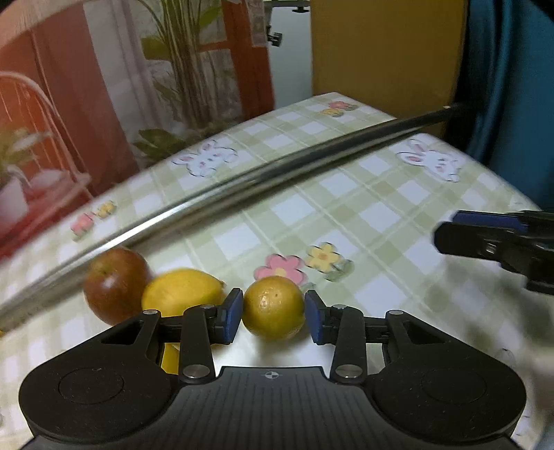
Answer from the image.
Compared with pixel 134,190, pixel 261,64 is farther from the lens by 8.5 inches.
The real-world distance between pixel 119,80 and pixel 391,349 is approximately 22.0 inches.
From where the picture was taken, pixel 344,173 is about 11.5 inches away.
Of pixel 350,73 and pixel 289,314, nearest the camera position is pixel 289,314.
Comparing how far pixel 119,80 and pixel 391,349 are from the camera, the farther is pixel 119,80.
